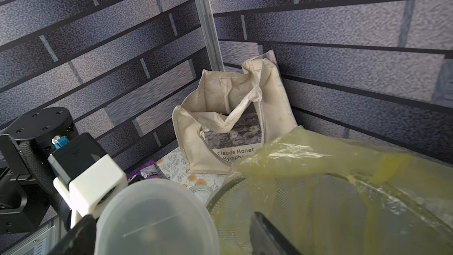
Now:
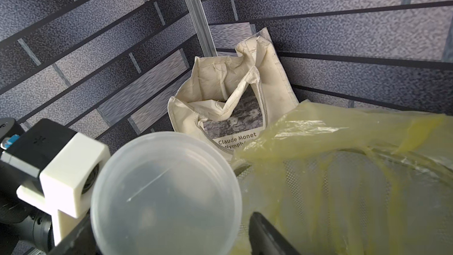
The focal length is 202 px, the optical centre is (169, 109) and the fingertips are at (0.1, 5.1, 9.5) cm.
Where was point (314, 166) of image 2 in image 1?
[302, 185]
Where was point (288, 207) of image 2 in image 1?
[277, 220]
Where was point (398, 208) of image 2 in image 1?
[373, 232]
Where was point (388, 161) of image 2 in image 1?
[366, 188]
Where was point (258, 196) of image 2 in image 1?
[250, 208]
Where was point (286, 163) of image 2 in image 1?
[278, 180]
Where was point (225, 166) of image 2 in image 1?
[222, 177]
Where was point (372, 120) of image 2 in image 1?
[352, 151]
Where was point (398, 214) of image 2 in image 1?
[372, 237]
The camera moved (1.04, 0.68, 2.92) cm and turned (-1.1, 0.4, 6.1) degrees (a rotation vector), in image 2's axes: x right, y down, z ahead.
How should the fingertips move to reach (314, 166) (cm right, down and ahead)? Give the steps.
Match in image 1: (302, 185)
Lens distortion: small
With the camera's turn undone = (302, 185) rotated by (1.1, -0.4, -6.1) degrees = (306, 166)
Disparity in x = 306 − 314 = -8 px, too small to triangulate
Depth ≈ 24.2 cm
Right of the camera ≈ 17.3 cm
Down from the camera ≈ 6.3 cm
From the fingertips = (right, down, depth) − fingertips = (17.3, 6.3, 24.2) − (0.1, 5.1, 9.5) = (17.2, 1.2, 14.7) cm
Would closing now pinch that exact spot? no
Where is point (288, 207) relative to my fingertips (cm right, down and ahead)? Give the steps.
Match in image 1: (277, 220)
Lens distortion: small
With the camera's turn undone = (277, 220) rotated by (1.1, -0.4, -6.1) degrees = (285, 203)
Disparity in y = 203 − 207 = -4 px, too small to triangulate
Depth ≈ 26.9 cm
Right of the camera ≈ 15.8 cm
Down from the camera ≈ 12.1 cm
From the fingertips = (right, down, depth) − fingertips = (15.8, 12.1, 26.9) − (0.1, 5.1, 9.5) = (15.7, 7.0, 17.4) cm
Would closing now pinch that exact spot? no
